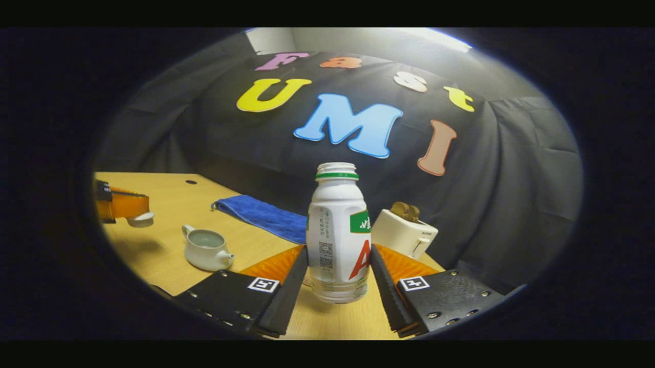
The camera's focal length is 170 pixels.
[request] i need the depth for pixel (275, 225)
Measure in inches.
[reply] roughly 18.0 in
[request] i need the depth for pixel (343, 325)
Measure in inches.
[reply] roughly 6.5 in
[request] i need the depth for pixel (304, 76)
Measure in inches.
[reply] roughly 22.8 in
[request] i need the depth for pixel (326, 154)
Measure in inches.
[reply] roughly 24.1 in
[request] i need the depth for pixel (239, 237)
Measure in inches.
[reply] roughly 13.5 in
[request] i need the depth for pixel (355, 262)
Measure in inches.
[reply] roughly 4.9 in
